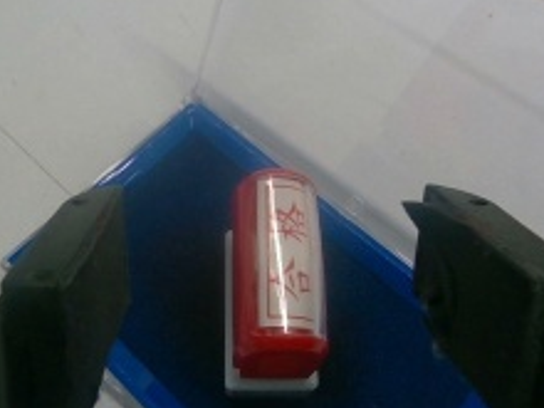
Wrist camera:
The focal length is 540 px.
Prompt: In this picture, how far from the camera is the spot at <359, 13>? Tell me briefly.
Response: Around 23.4 centimetres.

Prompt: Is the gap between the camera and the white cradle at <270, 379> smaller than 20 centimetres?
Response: Yes.

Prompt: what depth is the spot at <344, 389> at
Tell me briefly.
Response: Roughly 15.2 centimetres from the viewpoint.

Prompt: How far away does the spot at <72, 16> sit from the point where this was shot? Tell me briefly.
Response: 22.4 centimetres from the camera.

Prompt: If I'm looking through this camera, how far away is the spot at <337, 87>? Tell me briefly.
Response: Depth: 21.5 centimetres.

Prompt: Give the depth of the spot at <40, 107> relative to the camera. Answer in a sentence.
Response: The depth is 20.2 centimetres.

